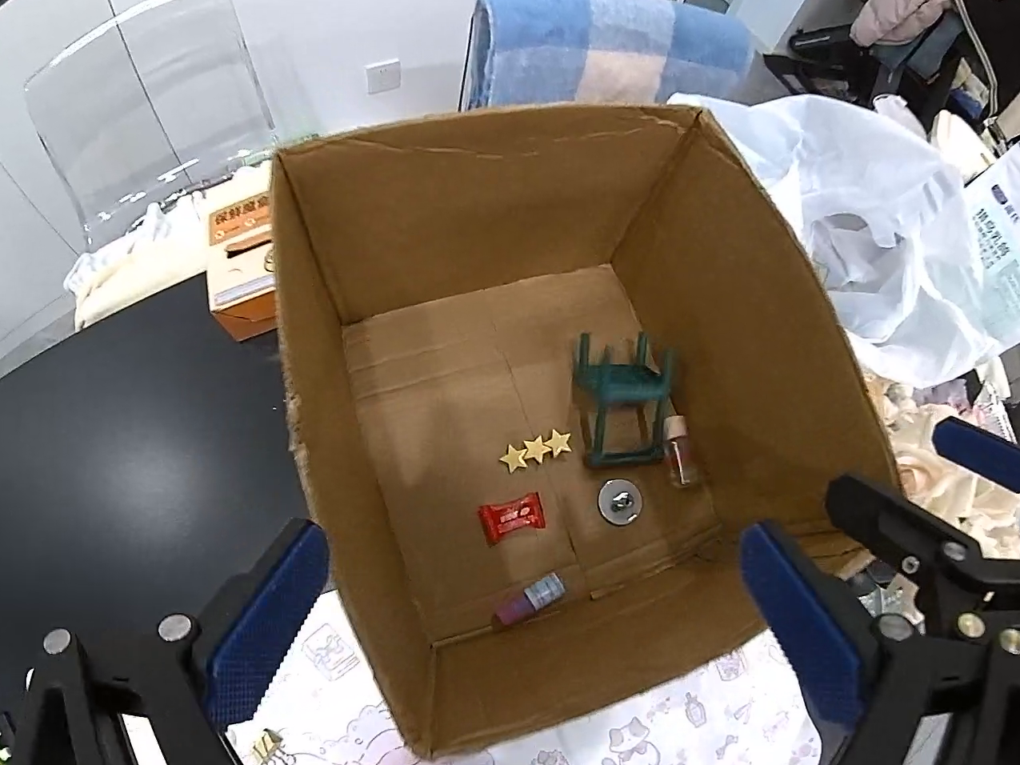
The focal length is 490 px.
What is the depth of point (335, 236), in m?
0.29
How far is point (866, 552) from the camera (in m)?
0.19
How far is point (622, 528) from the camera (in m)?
0.38
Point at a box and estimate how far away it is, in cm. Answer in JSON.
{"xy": [241, 250], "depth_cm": 34.4}
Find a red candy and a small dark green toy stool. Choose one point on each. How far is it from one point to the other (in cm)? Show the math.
Red candy: pixel (521, 514), depth ≈ 36.2 cm
Small dark green toy stool: pixel (610, 383), depth ≈ 38.5 cm
Difference across the image ≈ 12.0 cm
Depth difference = 38.5 - 36.2 = 2.3 cm
Straight-line distance = sqrt(difference across the image^2 + depth difference^2) = sqrt(12.0^2 + 2.3^2) = 12.2 cm
